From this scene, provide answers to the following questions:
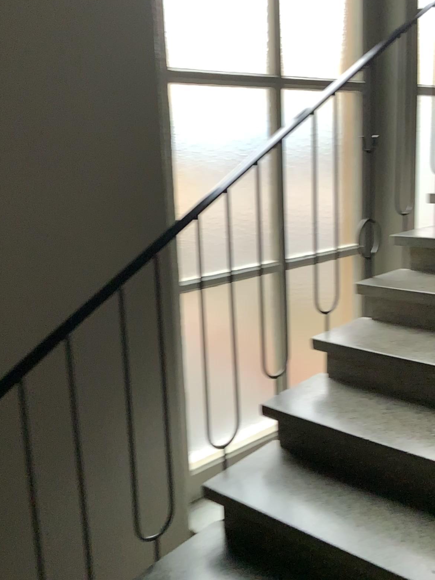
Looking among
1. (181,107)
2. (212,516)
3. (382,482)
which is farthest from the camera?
(181,107)

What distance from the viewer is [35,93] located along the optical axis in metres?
1.71

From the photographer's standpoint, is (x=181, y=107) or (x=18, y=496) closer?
(x=18, y=496)

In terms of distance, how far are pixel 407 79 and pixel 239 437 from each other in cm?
184

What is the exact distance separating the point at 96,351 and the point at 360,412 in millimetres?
900

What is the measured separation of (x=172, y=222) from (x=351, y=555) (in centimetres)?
112

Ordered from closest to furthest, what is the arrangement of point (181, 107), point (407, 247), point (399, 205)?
1. point (181, 107)
2. point (407, 247)
3. point (399, 205)

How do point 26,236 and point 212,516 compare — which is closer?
point 26,236

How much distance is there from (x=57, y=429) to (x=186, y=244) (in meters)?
0.89

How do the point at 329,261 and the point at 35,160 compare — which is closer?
the point at 35,160

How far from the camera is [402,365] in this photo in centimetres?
206

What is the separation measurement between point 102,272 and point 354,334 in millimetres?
1027

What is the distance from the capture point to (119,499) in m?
2.09

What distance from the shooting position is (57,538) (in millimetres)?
1986

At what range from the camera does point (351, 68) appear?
287cm

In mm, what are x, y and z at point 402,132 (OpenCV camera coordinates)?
(941, -802, 3004)

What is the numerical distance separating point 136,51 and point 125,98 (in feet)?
0.52

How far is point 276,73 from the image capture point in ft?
8.60

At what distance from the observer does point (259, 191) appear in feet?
8.67

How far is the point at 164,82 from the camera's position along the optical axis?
202cm

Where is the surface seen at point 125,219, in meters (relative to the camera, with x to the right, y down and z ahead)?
(-0.31, -0.24, 1.98)

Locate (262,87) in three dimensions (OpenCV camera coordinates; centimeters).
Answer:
(20, -89, 258)

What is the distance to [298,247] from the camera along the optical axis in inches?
120
